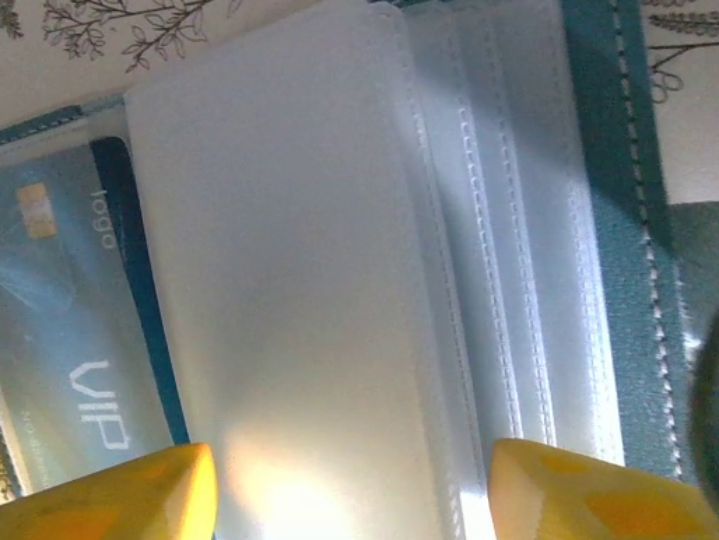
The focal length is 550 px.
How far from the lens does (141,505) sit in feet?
0.23

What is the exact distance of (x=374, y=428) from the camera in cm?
8.8

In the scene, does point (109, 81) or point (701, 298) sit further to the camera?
point (109, 81)

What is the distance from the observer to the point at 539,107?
0.261 ft

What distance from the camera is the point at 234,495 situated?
0.334 ft

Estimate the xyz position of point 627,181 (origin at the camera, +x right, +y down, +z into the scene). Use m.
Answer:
(0.039, -0.013, 0.079)

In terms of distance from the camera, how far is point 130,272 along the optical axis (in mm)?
106

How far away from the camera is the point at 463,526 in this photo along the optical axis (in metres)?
0.09

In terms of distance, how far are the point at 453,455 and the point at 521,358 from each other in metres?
0.02

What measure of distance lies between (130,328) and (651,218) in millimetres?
95

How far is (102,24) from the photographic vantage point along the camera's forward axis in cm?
10.8

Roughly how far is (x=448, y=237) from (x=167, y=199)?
4.7 centimetres

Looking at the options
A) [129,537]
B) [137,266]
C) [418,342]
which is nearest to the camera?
[129,537]

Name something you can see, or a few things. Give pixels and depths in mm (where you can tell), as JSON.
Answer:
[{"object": "teal-blue credit card", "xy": [44, 307], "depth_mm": 116}, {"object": "raised clear sleeve page", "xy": [287, 277]}]

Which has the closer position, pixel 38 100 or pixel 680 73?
pixel 680 73

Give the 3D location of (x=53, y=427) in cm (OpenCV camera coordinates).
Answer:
(-7.0, 3.6, 12.3)

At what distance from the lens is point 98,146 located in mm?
102
